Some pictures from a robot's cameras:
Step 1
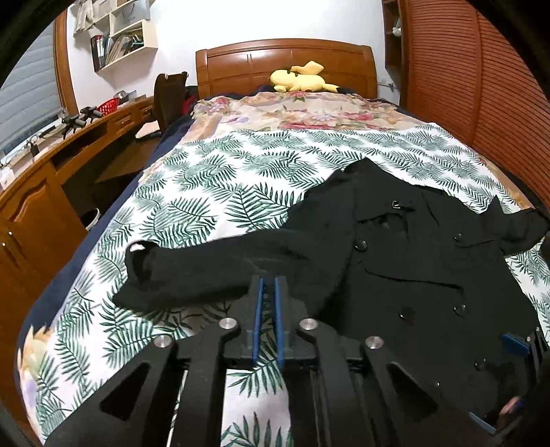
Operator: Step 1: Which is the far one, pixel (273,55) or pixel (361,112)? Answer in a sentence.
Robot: Pixel (273,55) is further away.
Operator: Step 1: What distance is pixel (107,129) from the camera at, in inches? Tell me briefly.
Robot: Roughly 34.2 in from the viewpoint.
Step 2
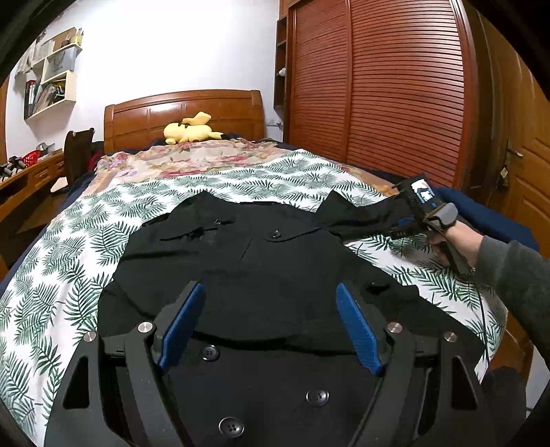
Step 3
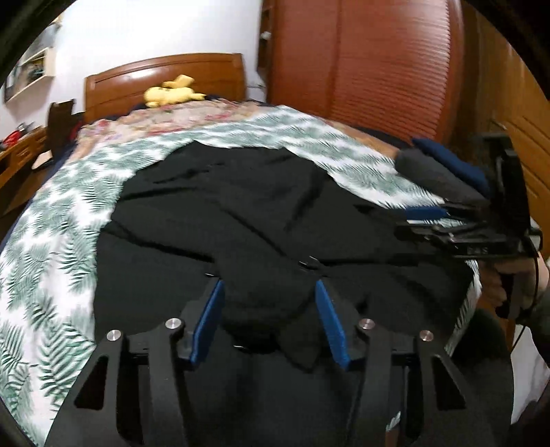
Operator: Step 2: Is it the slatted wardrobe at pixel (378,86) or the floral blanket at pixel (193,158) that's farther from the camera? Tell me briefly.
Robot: Farther: the floral blanket
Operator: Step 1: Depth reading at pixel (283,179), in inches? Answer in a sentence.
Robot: I'd estimate 18.1 in.
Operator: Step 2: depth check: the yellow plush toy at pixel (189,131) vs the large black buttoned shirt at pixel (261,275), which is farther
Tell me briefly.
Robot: The yellow plush toy, by depth.
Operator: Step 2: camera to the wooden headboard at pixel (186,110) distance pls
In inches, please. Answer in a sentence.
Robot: I'd say 57.7 in.
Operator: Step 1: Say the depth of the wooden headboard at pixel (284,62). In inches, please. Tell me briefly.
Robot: Depth: 47.6 in.
